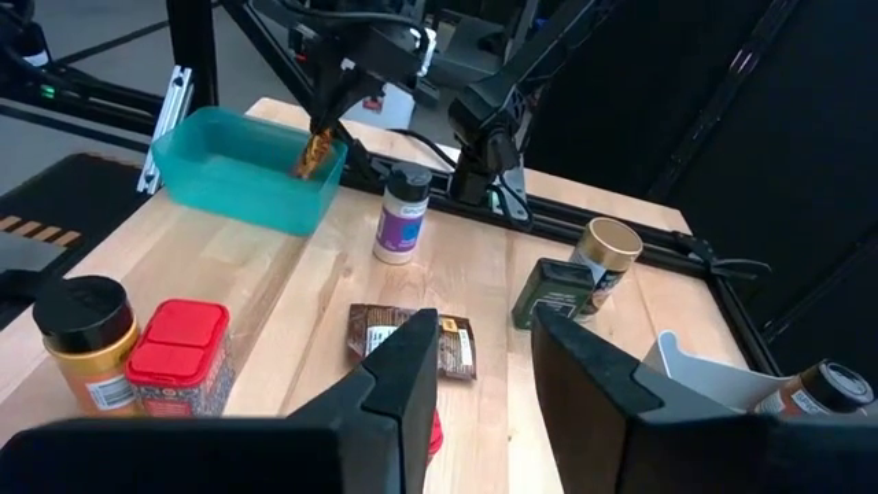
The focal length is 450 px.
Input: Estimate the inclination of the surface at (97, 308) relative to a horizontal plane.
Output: around 1 deg
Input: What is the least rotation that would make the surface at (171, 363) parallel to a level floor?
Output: around 2 deg
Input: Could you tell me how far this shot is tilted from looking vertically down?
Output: around 50 deg
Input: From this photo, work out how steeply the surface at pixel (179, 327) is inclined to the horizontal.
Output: around 1 deg
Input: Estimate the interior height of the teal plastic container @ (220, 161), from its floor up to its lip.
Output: around 5.7 centimetres
